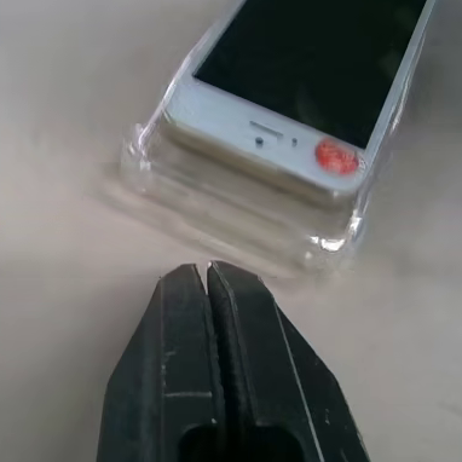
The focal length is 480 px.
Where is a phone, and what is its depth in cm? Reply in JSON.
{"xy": [290, 90], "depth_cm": 11.8}
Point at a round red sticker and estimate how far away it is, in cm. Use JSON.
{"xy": [339, 161], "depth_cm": 11.0}
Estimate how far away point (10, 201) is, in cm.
11.1
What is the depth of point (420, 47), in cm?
12.8
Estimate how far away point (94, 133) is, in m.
0.121
